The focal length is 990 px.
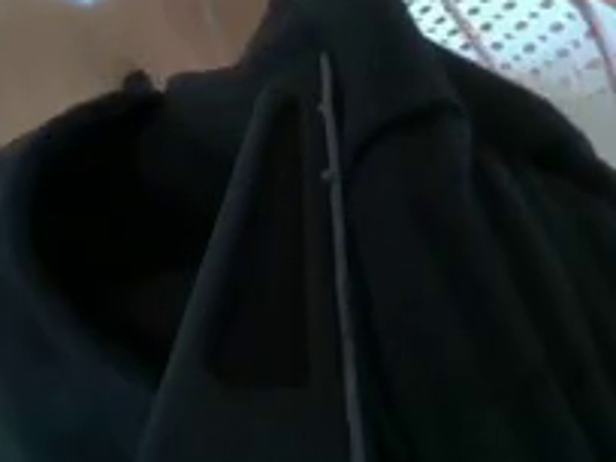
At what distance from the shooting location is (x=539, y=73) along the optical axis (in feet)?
4.429

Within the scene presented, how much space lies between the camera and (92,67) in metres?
1.374

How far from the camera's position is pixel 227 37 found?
4.696 ft

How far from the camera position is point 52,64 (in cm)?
136.0
